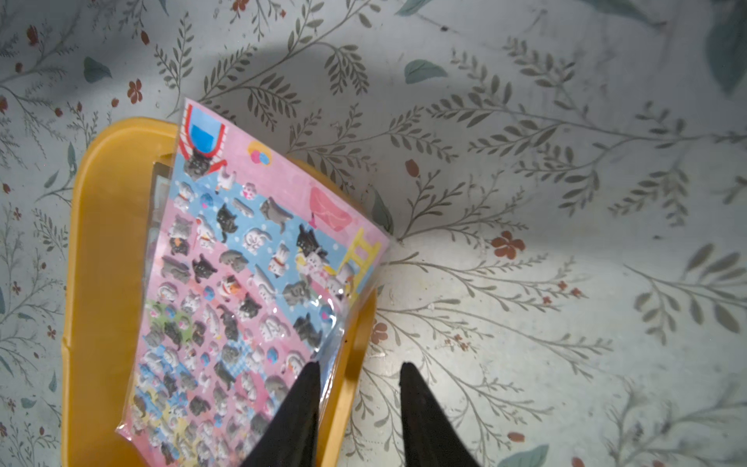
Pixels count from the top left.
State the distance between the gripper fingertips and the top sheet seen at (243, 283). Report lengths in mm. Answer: 63 millimetres, roughly.
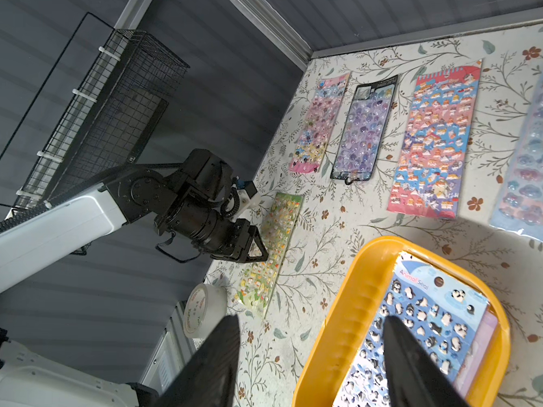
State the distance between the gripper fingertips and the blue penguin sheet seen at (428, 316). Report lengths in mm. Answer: 248 millimetres, roughly.
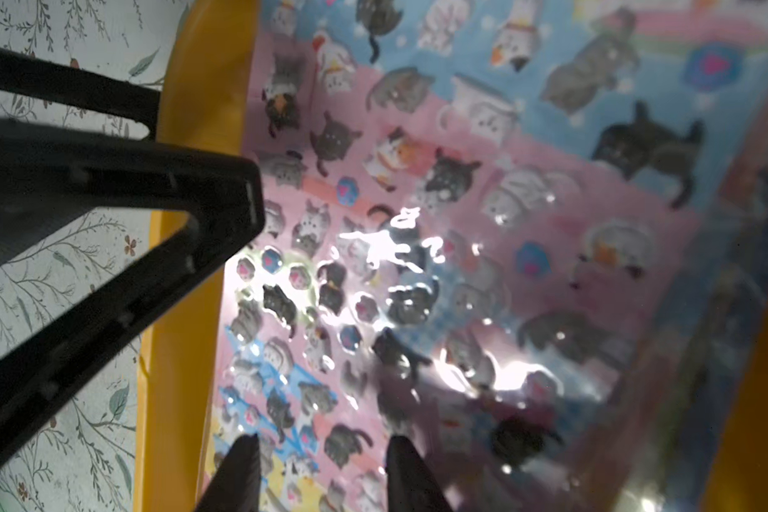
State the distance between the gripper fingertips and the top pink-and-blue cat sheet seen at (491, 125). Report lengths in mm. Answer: 75 millimetres, roughly.
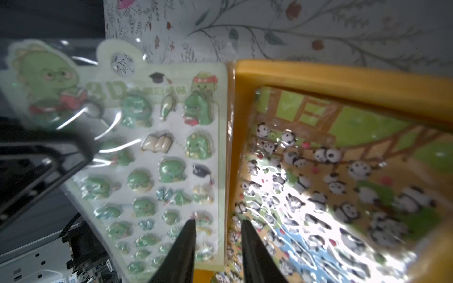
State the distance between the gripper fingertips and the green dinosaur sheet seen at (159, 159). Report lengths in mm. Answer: 54 millimetres, roughly.
